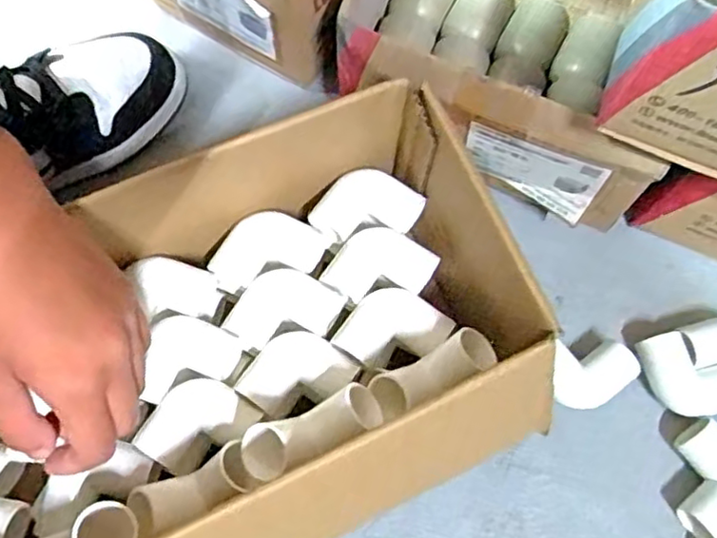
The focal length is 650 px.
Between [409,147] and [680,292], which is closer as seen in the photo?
[409,147]

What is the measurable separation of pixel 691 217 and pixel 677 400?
122 mm

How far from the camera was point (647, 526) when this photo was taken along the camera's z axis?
0.413m

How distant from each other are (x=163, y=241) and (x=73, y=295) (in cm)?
11.8

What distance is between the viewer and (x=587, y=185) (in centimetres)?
42.0

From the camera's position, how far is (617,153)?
372 millimetres

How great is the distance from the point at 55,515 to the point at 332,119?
10.26 inches

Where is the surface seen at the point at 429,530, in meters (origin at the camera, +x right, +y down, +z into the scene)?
(0.044, 0.162, 0.404)

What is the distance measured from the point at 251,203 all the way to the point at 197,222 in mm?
35

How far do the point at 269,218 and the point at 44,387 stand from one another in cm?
18.2

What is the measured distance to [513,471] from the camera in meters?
0.418

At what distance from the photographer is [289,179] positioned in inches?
15.76

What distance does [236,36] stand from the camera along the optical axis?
0.496 m

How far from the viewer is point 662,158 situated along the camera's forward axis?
35.8 cm

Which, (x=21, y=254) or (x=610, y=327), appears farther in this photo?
(x=610, y=327)

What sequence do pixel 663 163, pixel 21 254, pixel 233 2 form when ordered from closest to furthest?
pixel 21 254
pixel 663 163
pixel 233 2

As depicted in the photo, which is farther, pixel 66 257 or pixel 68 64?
pixel 68 64

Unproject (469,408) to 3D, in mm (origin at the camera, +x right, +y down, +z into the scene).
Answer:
(53, 67, 314)

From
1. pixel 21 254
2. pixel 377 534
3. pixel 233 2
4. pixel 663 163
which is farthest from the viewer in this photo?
pixel 233 2

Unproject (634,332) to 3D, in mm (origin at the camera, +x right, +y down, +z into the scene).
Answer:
(192, 44, 452)

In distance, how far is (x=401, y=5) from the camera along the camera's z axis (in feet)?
1.537

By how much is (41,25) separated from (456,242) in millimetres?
412

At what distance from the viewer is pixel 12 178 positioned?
27.2 cm
